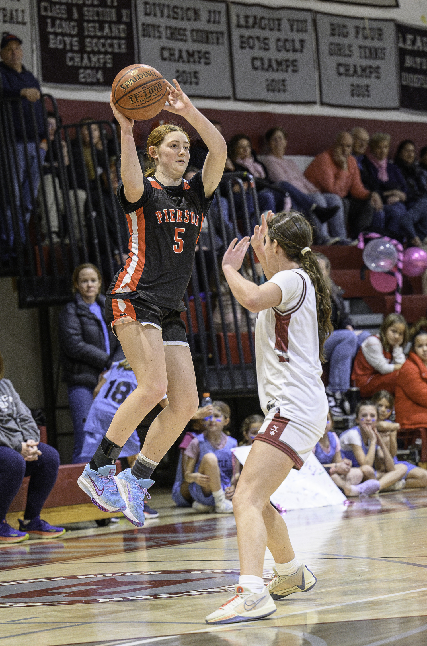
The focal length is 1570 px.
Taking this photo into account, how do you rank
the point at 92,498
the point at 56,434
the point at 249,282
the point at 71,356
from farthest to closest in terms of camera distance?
1. the point at 56,434
2. the point at 71,356
3. the point at 92,498
4. the point at 249,282

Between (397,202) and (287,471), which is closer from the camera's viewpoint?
(287,471)

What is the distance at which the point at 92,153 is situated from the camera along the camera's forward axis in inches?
569

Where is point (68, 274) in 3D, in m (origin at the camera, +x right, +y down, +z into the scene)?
(-1.24, -0.42, 13.50)

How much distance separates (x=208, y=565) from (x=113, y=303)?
1.49 m

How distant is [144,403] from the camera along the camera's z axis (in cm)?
664

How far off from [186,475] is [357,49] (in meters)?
11.0

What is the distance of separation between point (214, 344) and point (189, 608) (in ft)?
25.0

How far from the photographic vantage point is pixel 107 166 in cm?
1336

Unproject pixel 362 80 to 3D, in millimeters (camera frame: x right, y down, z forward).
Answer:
(2109, -3431, 22314)

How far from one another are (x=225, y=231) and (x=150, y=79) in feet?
23.7

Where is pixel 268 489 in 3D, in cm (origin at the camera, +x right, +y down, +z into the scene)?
(20, 60, 562)

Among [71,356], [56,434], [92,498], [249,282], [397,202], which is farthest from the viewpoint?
[397,202]

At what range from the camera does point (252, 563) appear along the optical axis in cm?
542

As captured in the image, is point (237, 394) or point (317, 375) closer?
point (317, 375)

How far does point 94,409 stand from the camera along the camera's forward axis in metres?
11.9

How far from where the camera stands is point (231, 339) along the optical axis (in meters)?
14.2

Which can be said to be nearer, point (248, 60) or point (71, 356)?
point (71, 356)

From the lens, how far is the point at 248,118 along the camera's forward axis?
2085cm

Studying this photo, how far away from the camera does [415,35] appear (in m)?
23.0

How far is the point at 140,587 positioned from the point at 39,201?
793 centimetres

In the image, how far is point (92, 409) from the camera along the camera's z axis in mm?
11980

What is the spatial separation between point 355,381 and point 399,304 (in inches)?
97.6
